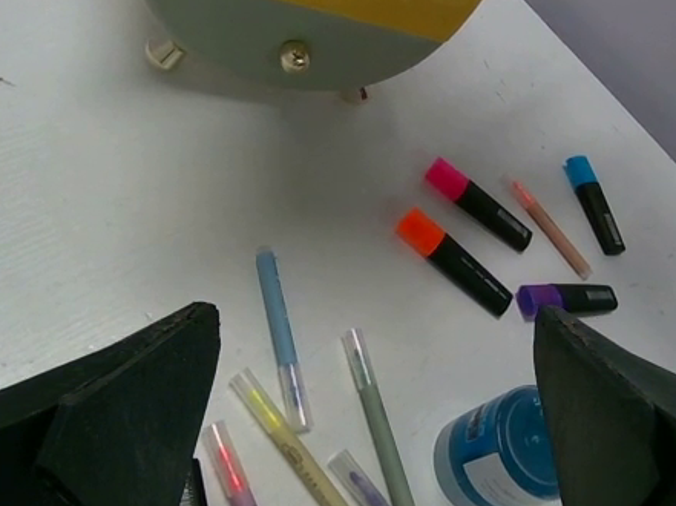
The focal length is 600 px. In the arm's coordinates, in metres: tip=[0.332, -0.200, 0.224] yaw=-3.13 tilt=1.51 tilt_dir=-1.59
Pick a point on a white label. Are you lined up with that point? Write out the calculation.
White label: at (486, 473)
Where the gripper would land if it went straight down: (191, 498)
Offset right in the picture ≈ 0.149 m
Offset up in the picture ≈ 0.020 m
Picture right, in the arm's axes = (cos(yaw), sin(yaw)) = (cos(-3.13), sin(-3.13)) = (-1.000, -0.012)
Picture up, in the arm's axes = (-sin(yaw), cos(yaw)) = (0.012, -1.000)
Move = offset right * picture right + offset up * picture up = 0.149 * (-1.000, -0.012) + 0.020 * (0.012, -1.000) = (-0.149, -0.022) m
New position = tip + move = (0.332, -0.200) + (-0.149, -0.022) = (0.183, -0.222) m
Distance to move = sqrt((-0.149)^2 + (-0.022)^2) = 0.151 m
Lined up (within 0.02 m)? 0.151 >= 0.02, so no
